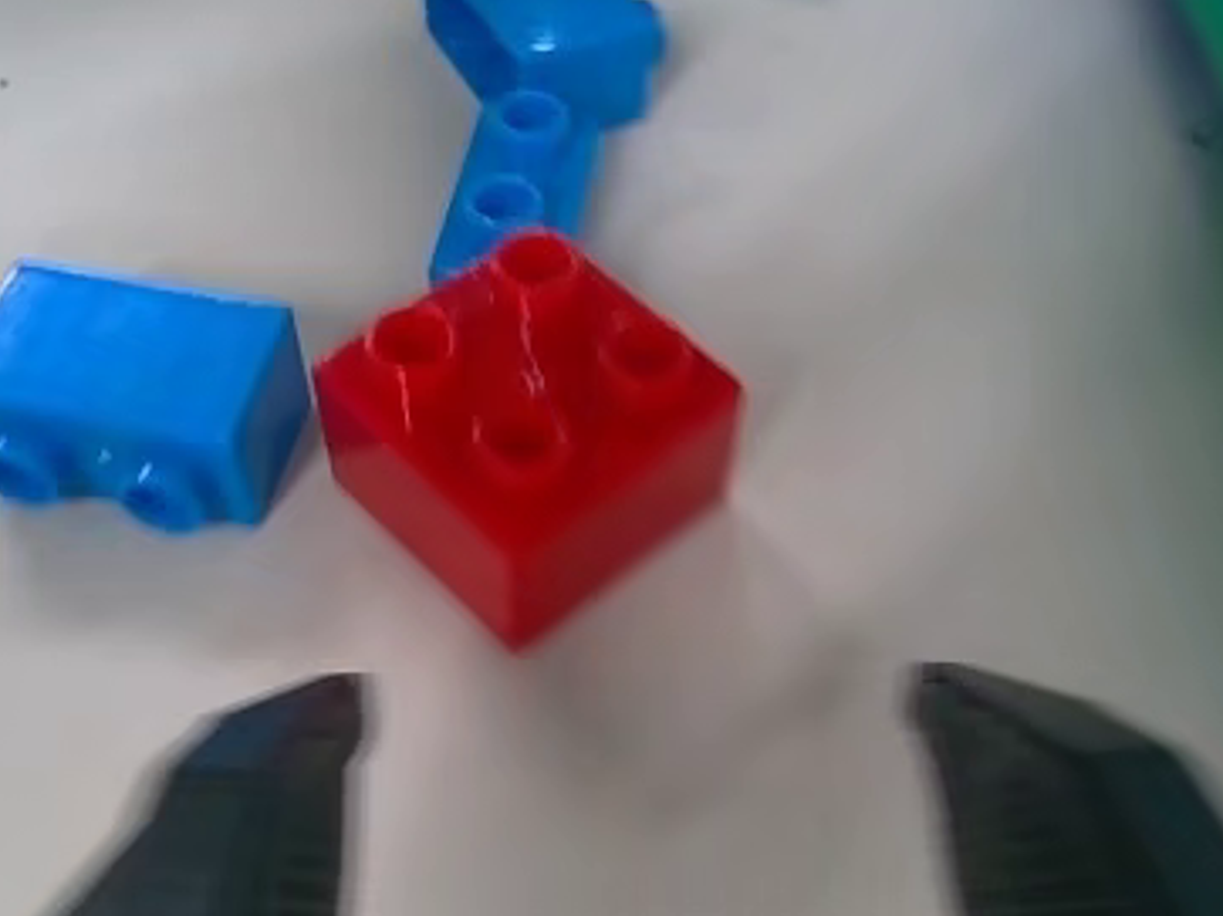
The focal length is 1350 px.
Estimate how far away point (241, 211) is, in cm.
17.3
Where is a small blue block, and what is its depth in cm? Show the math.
Location: (160, 400)
Edge pixels: (109, 497), (146, 284)
Size in the image = √((146 − 109)² + (497 − 284)²) = 216 px
Physical size ≈ 2.3 cm
Distance = focal length × physical size / size in the image = 1350 × 2.3 / 216 = 14.4 cm
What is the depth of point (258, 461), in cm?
14.4
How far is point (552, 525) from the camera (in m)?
0.127
